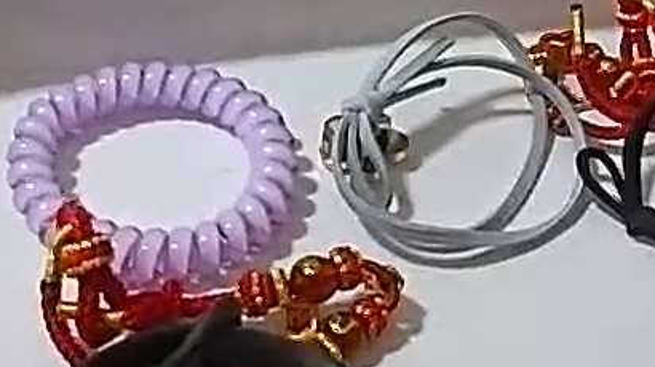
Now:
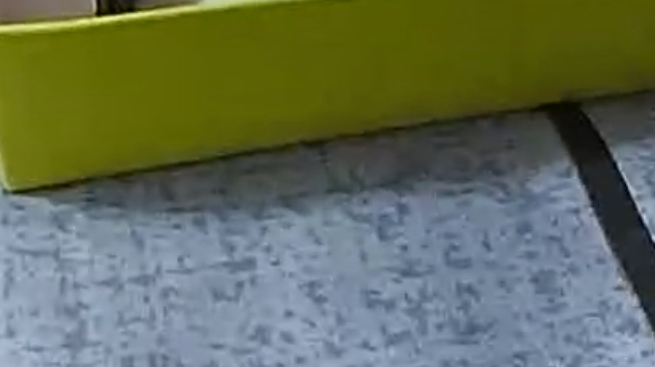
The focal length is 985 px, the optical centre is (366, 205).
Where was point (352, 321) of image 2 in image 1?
out of view
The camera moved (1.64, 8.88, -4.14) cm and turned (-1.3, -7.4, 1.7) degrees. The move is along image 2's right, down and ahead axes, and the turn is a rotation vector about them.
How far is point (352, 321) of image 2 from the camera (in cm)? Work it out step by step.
Same point in image 1: out of view, so can't triangulate
Estimated depth ≈ 14.1 cm
